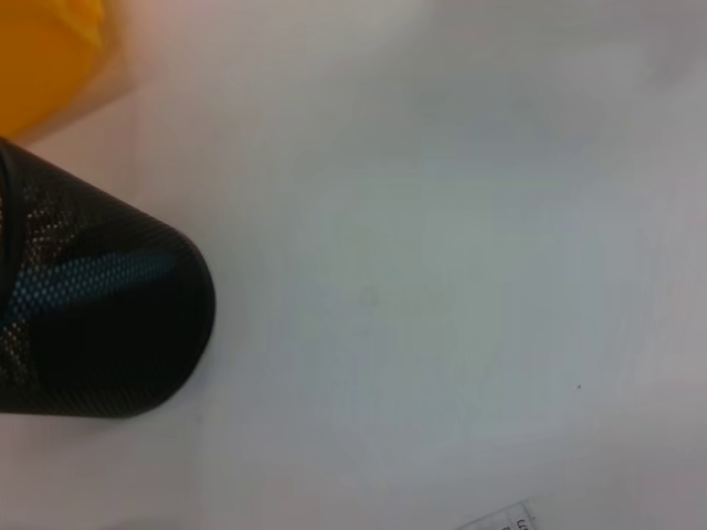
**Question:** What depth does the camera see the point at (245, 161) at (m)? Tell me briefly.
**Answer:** Estimated at 0.262 m.

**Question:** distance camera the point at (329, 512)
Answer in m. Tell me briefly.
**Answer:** Estimated at 0.220 m.

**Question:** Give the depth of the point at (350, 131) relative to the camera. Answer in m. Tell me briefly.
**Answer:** 0.251 m or so.

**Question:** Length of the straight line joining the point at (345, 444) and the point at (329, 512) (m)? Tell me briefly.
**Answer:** Approximately 0.022 m.

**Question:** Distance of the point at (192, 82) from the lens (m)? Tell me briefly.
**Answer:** About 0.280 m from the camera.

